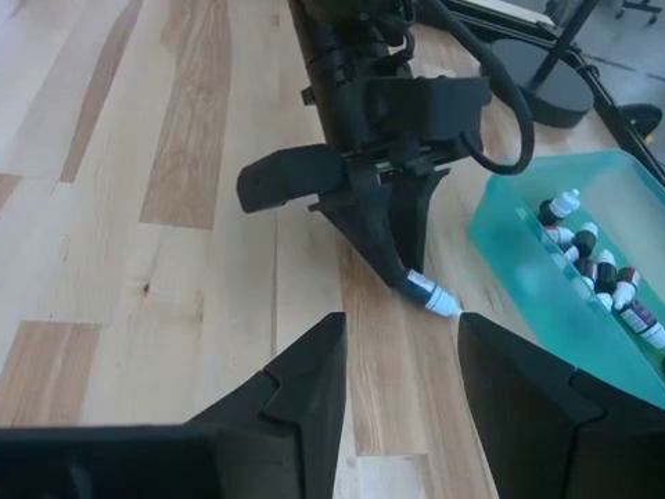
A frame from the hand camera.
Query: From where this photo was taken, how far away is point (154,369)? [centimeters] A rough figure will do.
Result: 25 centimeters
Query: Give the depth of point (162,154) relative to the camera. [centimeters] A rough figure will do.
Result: 34 centimeters
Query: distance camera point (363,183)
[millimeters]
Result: 271 millimeters
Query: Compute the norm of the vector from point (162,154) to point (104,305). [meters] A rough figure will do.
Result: 0.13 meters
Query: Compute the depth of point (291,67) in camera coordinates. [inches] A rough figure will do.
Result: 18 inches
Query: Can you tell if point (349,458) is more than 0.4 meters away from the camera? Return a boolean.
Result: false
